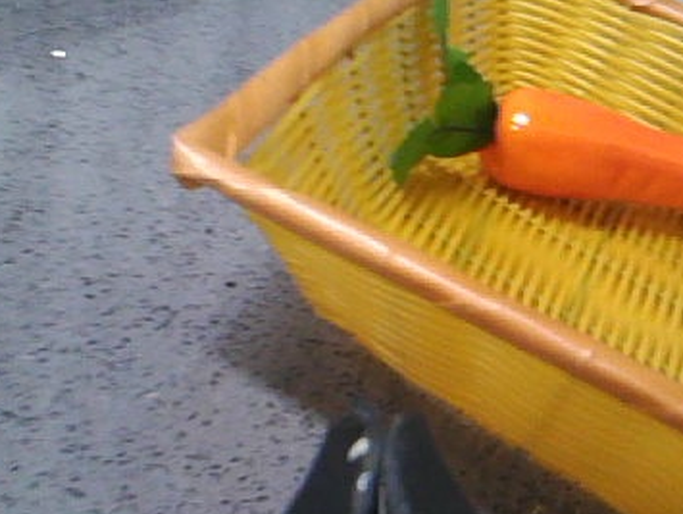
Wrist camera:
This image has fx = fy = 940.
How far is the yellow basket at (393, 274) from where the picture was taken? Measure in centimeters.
21.3 cm

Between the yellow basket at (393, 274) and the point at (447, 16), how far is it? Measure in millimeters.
199 mm

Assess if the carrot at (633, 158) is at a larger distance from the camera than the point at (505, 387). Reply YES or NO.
YES

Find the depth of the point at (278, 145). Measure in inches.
10.5 in

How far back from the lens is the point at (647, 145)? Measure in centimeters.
36.4 cm

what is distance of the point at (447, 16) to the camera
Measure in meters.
0.380 m

